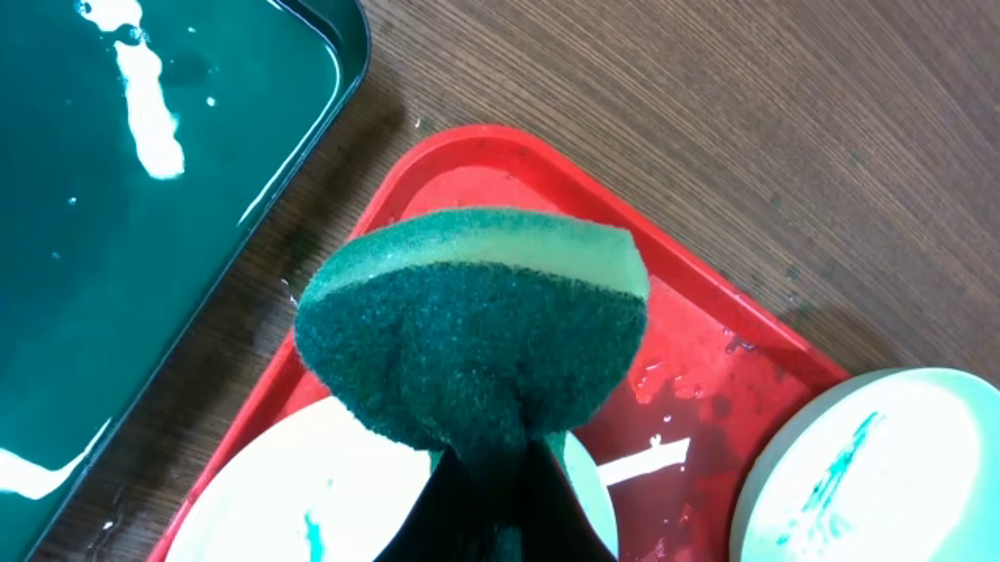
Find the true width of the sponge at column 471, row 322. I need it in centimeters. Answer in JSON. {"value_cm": 4.4}
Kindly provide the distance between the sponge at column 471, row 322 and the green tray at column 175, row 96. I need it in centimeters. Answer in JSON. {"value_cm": 17.3}
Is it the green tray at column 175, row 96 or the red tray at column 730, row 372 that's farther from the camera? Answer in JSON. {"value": "red tray"}
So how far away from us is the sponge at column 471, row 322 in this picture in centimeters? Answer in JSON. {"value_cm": 7.4}
